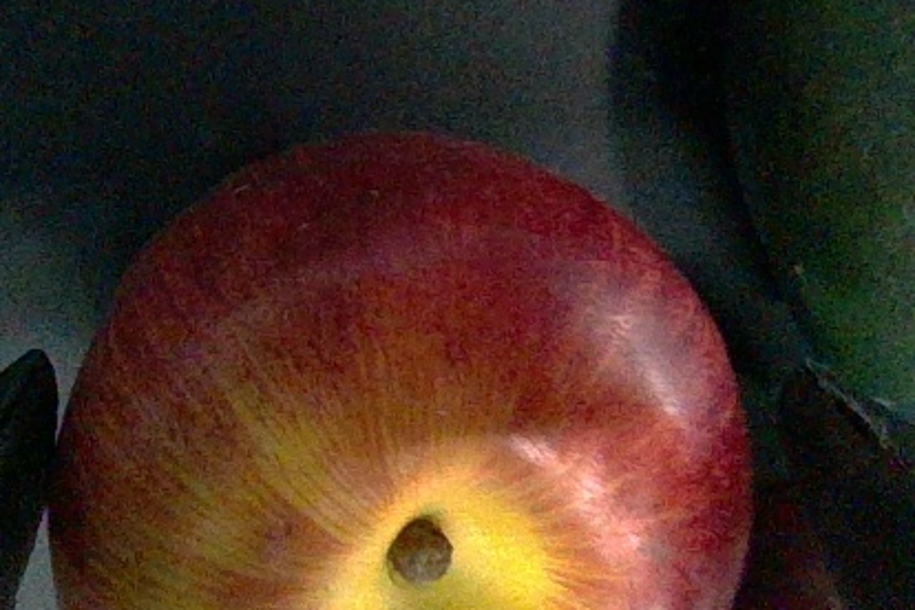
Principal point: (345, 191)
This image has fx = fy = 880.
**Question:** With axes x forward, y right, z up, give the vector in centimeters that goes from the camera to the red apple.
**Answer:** 7.1, 0.5, -1.9

